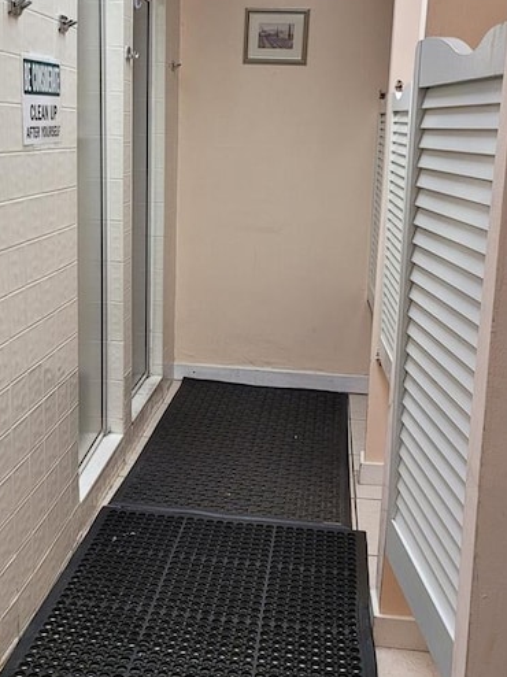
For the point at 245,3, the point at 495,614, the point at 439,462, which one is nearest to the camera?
the point at 495,614

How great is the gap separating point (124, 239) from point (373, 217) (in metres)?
1.42

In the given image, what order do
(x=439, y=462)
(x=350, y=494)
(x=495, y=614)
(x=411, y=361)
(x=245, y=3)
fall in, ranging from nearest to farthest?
1. (x=495, y=614)
2. (x=439, y=462)
3. (x=411, y=361)
4. (x=350, y=494)
5. (x=245, y=3)

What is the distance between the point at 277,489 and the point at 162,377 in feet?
3.90

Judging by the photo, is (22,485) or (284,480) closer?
(22,485)

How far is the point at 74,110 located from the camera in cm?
236

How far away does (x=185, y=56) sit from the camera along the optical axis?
3.94m

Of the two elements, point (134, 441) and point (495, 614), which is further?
point (134, 441)

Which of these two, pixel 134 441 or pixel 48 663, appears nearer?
pixel 48 663

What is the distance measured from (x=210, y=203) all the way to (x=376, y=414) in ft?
5.05

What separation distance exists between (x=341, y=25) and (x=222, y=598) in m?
2.71

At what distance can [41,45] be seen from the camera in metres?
2.05

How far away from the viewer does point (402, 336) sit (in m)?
1.92

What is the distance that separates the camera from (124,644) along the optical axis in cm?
211

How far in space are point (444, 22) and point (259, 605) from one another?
1.60 metres

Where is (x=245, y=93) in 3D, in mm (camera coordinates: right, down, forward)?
(-37, -1192, 3951)

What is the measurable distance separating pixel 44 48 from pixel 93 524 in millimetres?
1505

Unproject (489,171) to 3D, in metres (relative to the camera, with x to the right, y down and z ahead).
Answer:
(0.38, -0.27, 1.32)

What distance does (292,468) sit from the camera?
327 cm

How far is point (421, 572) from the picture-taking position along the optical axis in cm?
164

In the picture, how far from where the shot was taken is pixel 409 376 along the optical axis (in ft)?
6.08

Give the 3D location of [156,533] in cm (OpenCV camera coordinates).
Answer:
(-31, 63, 268)

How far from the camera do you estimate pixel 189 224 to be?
4.14m
